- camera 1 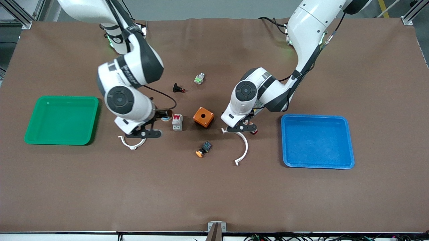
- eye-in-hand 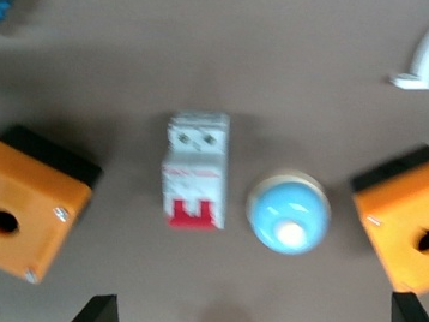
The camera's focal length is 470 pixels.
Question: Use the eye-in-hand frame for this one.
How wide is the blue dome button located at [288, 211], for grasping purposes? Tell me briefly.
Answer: About 6.3 cm, judging by the image.

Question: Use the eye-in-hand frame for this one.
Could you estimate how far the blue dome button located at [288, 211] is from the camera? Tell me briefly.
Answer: Roughly 34.5 cm.

